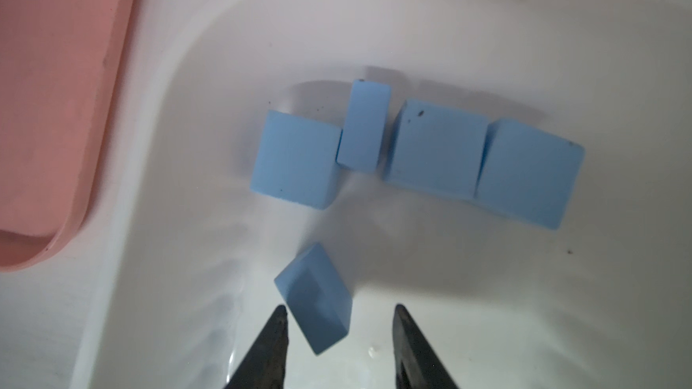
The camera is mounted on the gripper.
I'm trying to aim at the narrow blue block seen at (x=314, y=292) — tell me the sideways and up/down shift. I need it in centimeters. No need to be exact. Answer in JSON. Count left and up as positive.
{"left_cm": 1, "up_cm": 1}
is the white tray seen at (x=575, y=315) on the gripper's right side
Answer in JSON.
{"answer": true}
